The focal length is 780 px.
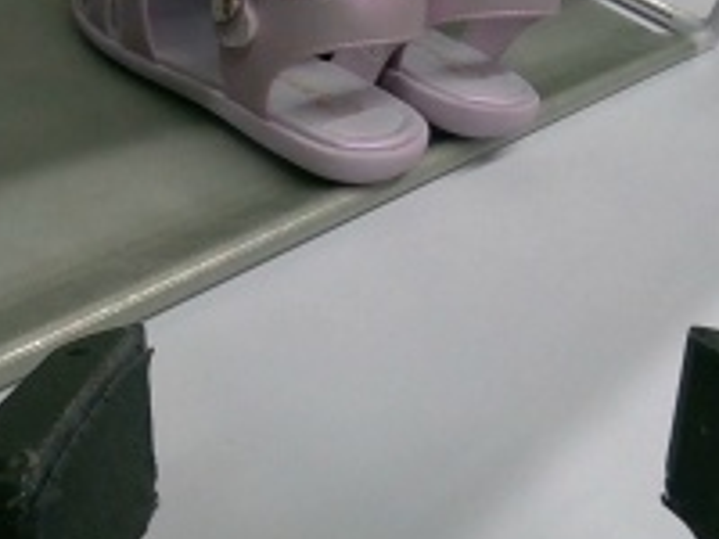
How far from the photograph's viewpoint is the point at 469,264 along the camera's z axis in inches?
10.20

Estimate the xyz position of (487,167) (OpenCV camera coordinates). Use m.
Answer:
(0.049, -0.039, 0.304)

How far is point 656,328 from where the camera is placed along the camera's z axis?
9.97 inches

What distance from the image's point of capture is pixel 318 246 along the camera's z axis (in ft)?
0.827

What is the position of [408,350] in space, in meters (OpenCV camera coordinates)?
(0.014, 0.024, 0.226)

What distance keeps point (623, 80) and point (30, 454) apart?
36.0 cm

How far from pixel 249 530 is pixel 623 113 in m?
0.266

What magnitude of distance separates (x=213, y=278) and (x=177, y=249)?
0.015m

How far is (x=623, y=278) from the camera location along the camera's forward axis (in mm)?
269

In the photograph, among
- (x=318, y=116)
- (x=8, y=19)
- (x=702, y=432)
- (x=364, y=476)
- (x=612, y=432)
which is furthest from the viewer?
(x=8, y=19)

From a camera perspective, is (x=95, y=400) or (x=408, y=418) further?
(x=408, y=418)

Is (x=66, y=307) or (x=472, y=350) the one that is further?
(x=472, y=350)

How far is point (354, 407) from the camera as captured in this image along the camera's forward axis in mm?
207

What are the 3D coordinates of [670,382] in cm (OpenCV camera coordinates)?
(9.4, 3.5, 23.6)

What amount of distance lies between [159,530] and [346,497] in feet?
0.146

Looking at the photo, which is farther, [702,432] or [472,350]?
[472,350]

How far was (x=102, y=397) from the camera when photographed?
0.083m

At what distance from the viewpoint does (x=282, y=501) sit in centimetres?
18.2

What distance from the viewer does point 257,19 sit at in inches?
9.50

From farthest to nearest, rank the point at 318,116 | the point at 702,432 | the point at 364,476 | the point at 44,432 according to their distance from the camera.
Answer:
the point at 318,116
the point at 364,476
the point at 702,432
the point at 44,432

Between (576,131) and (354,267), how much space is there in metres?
0.141

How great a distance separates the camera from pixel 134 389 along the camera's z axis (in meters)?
0.092

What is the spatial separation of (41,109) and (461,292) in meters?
0.158
